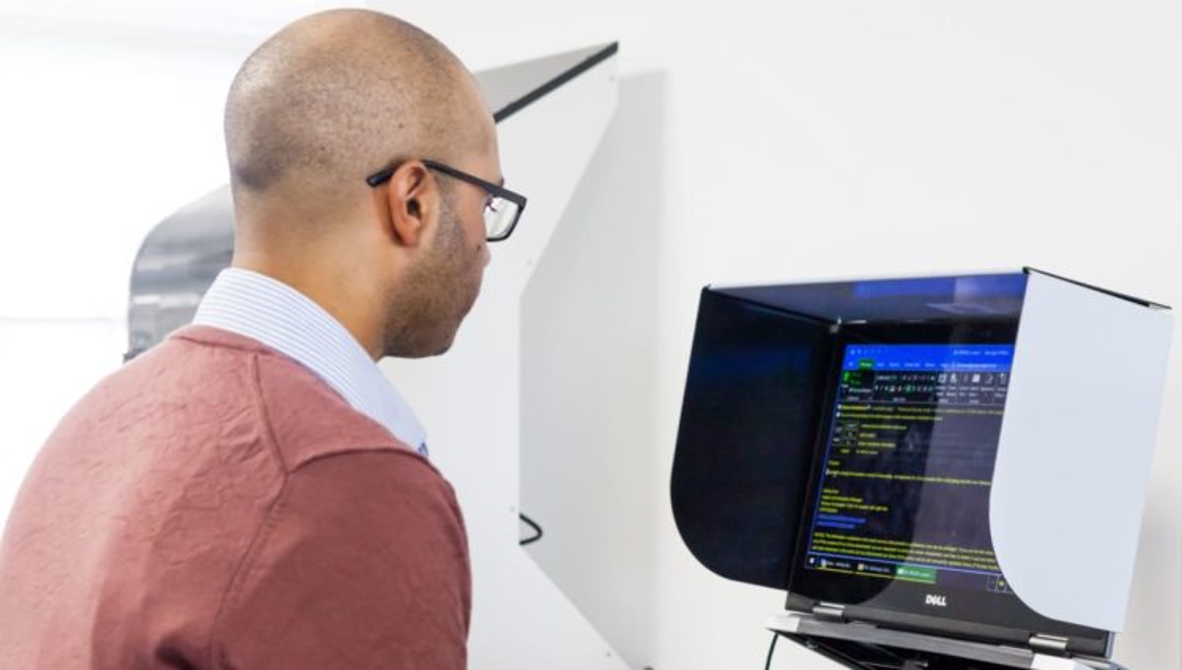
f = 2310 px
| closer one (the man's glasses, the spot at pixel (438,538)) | The spot at pixel (438,538). |
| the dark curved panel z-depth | 1.99 metres. |
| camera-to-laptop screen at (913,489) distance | 1.87 metres. |
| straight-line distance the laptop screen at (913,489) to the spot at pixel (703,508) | 0.20 metres. |
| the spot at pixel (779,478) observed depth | 1.98 metres. |
